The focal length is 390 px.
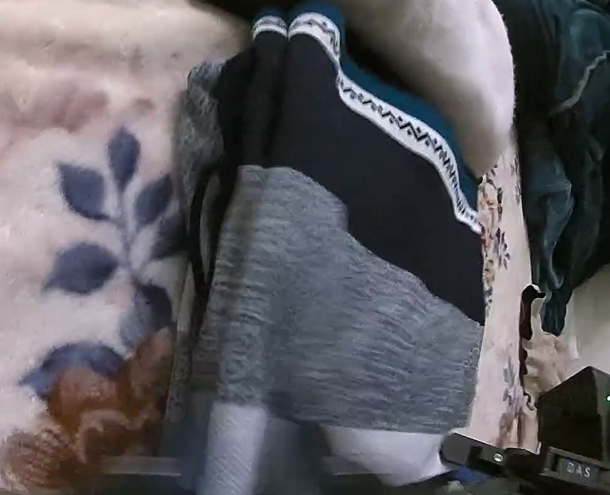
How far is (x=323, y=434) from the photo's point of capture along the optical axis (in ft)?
0.430

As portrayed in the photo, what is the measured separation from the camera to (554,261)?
2.011ft

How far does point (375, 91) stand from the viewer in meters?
0.191

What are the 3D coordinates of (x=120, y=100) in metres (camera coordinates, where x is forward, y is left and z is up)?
(0.141, 0.074, 0.064)

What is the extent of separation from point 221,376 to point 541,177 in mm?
648

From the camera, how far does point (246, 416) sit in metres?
0.109

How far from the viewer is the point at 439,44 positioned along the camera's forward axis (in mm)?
213

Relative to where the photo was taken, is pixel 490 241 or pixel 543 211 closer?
pixel 490 241

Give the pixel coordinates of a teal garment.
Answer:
[588, 127]

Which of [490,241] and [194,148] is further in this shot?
[490,241]

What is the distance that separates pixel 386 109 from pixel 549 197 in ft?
1.742

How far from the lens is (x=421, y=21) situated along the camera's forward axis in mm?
198

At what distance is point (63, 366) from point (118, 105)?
108 millimetres

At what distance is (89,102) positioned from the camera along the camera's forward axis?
13.1 centimetres

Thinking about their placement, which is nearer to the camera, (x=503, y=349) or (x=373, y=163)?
(x=373, y=163)

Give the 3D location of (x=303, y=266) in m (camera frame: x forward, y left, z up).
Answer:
(0.136, 0.001, -0.007)

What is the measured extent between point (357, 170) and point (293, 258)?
5.5 cm

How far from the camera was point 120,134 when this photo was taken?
142mm
